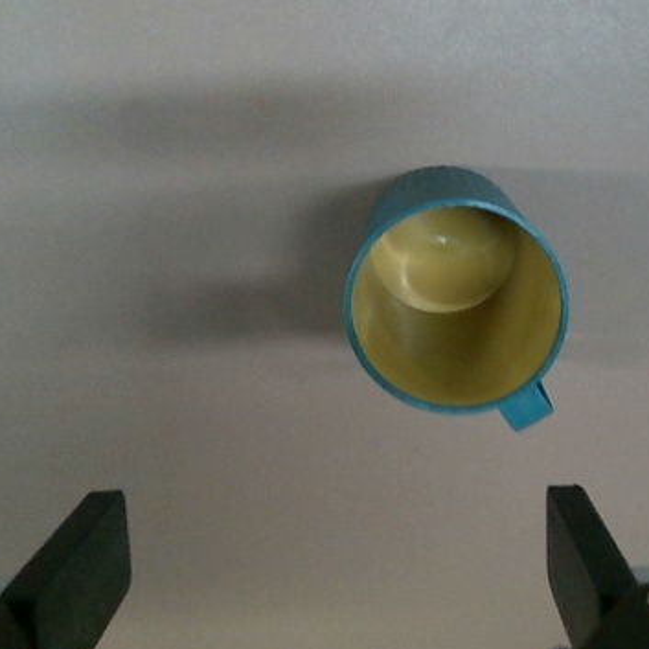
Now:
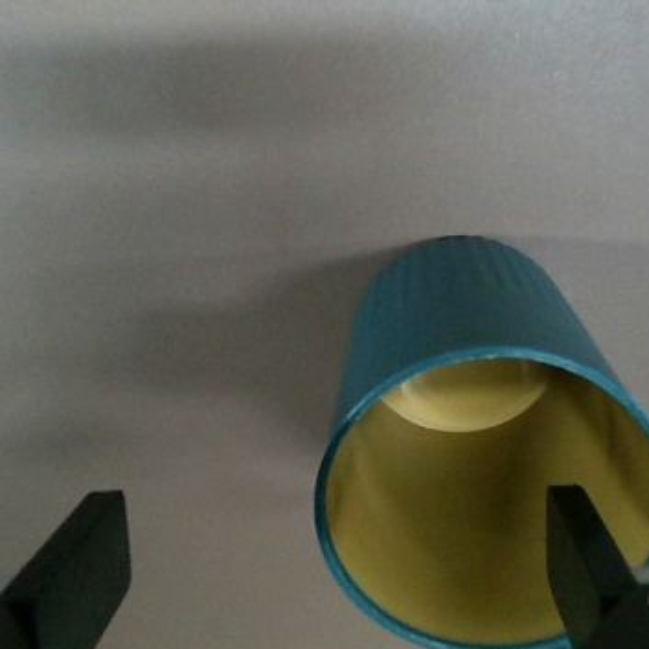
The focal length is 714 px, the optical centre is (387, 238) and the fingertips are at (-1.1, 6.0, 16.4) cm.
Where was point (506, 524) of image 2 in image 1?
[476, 355]
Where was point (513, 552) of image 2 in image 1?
[480, 367]
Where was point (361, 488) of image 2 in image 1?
[377, 324]
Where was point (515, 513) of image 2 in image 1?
[483, 350]
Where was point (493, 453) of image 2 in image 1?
[465, 319]
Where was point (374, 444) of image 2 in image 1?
[383, 310]
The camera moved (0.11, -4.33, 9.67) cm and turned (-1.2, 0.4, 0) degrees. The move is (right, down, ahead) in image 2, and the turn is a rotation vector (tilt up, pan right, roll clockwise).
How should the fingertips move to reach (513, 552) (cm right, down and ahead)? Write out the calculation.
Same point in image 1: (480, 367)
Lens distortion: small
Without the rotation = (480, 367) rotated by (1.2, -0.4, 0) degrees = (475, 352)
Disparity in y = 352 − 552 = -200 px
Pixels from centre = 352 − 238 = 114 px
Depth = (focal length × move down − pixels from centre × move ahead) / disparity = (714 × (-4.33) − 114 × 9.67) / (-200) = (-3091.62 − 1102.38) / (-200) = -4194 / (-200) = 21.0 cm
Right of the camera = (x − centre x) × depth / focal length = (513 − 387) × 21.0 / 714 = 3.7 cm
Down from the camera = (y − centre y) × depth / focal length = (552 − 238) × 21.0 / 714 = 9.2 cm
From the fingertips = (right, down, depth) − fingertips = (3.7, 9.2, 21.0) − (-1.1, 6.0, 16.4) = (4.8, 3.2, 4.6) cm
Between the fingers? no
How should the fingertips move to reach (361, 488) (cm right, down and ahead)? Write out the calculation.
Same point in image 1: (377, 324)
Lens distortion: small
Without the rotation = (377, 324) rotated by (1.2, -0.4, 0) degrees = (372, 309)
Disparity in y = 309 − 488 = -179 px
Pixels from centre = 309 − 238 = 71 px
Depth = (focal length × move down − pixels from centre × move ahead) / disparity = (714 × (-4.33) − 71 × 9.67) / (-179) = (-3091.62 − 686.57) / (-179) = -3778.19 / (-179) = 21.1 cm
Right of the camera = (x − centre x) × depth / focal length = (361 − 387) × 21.1 / 714 = -0.8 cm
Down from the camera = (y − centre y) × depth / focal length = (488 − 238) × 21.1 / 714 = 7.4 cm
From the fingertips = (right, down, depth) − fingertips = (-0.8, 7.4, 21.1) − (-1.1, 6.0, 16.4) = (0.3, 1.4, 4.7) cm
Between the fingers? no
